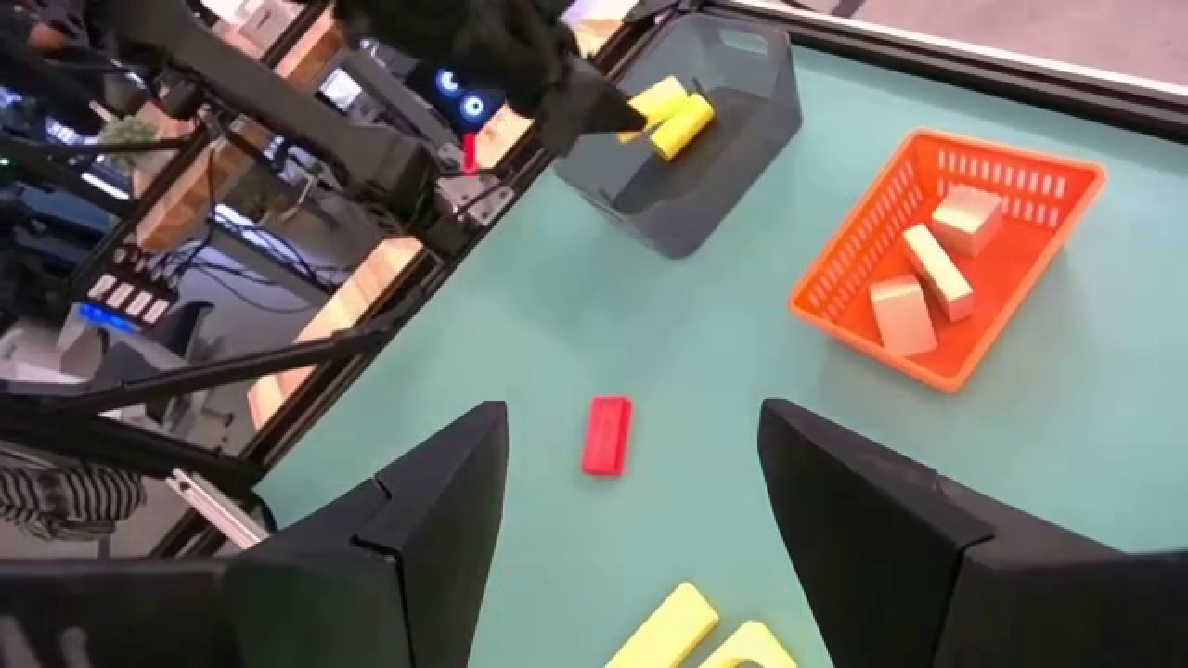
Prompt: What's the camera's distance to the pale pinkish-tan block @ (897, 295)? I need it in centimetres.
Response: 38.1

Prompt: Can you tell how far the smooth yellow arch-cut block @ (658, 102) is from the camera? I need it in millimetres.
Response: 507

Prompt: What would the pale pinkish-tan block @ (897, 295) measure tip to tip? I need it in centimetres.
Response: 5.0

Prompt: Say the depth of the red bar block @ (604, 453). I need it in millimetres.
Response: 464

